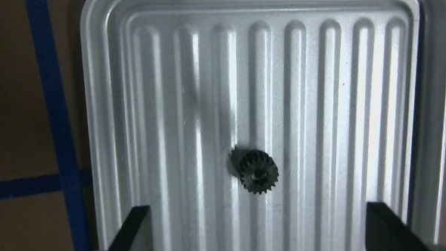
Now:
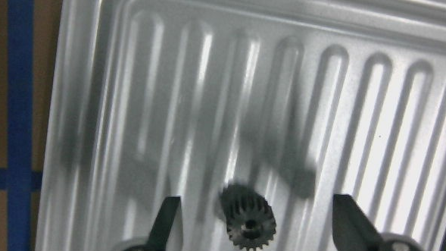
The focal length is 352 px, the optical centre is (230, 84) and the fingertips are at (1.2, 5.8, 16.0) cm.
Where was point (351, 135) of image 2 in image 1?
[321, 88]
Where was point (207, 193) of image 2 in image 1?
[220, 158]
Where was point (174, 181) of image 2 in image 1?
[192, 154]
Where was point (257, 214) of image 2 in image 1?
[261, 163]
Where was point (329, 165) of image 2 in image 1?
[309, 115]
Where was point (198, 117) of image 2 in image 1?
[200, 99]
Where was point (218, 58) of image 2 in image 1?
[206, 51]
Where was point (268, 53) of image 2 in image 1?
[243, 38]
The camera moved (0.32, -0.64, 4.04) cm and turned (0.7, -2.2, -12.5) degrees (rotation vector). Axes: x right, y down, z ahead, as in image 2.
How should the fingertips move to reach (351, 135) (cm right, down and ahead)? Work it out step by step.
Same point in image 1: (321, 88)
Lens distortion: small
With the camera's turn undone = (321, 88) rotated by (-0.7, 2.2, 12.5) degrees = (332, 114)
Shift in y = 114 - 135 = -21 px
Pixels from centre = 114 - 84 = 30 px
Depth = (focal length * move down - pixels from centre * move ahead) / shift = (352 * (-0.64) - 30 * 4.04) / (-21) = (-225.28 - 121.2) / (-21) = -346.48 / (-21) = 16.5 cm
Right of the camera = (x - centre x) * depth / focal length = (351 - 230) * 16.5 / 352 = 5.7 cm
Down from the camera = (y - centre y) * depth / focal length = (135 - 84) * 16.5 / 352 = 2.4 cm
Offset = (right, down, depth) - fingertips = (5.7, 2.4, 16.5) - (1.2, 5.8, 16.0) = (4.5, -3.4, 0.5) cm
Would closing now pinch that exact spot? no
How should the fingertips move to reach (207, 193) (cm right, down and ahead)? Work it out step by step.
Same point in image 1: (220, 158)
Lens distortion: small
With the camera's turn undone = (220, 158) rotated by (-0.7, 2.2, 12.5) degrees = (217, 160)
Shift in y = 160 - 193 = -33 px
Pixels from centre = 160 - 84 = 76 px
Depth = (focal length * move down - pixels from centre * move ahead) / shift = (352 * (-0.64) - 76 * 4.04) / (-33) = (-225.28 - 307.04) / (-33) = -532.32 / (-33) = 16.1 cm
Right of the camera = (x - centre x) * depth / focal length = (207 - 230) * 16.1 / 352 = -1.1 cm
Down from the camera = (y - centre y) * depth / focal length = (193 - 84) * 16.1 / 352 = 5.0 cm
Offset = (right, down, depth) - fingertips = (-1.1, 5.0, 16.1) - (1.2, 5.8, 16.0) = (-2.3, -0.8, 0.1) cm
Would closing now pinch that exact spot? maybe
